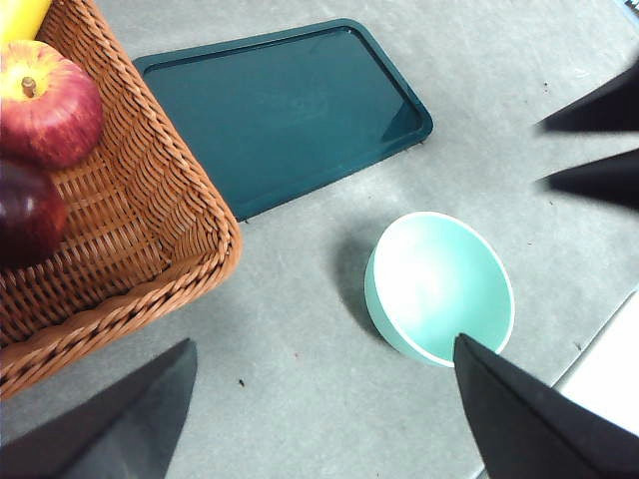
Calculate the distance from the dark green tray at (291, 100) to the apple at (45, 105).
They're about 0.216 m apart.
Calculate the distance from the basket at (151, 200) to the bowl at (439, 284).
They're about 0.250 m apart.
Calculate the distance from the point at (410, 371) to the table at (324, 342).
They're about 0.074 m apart.
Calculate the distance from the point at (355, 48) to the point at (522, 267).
They're about 0.288 m apart.
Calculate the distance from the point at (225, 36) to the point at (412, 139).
They're about 0.207 m apart.
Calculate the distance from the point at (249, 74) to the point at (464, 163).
They're about 0.239 m apart.
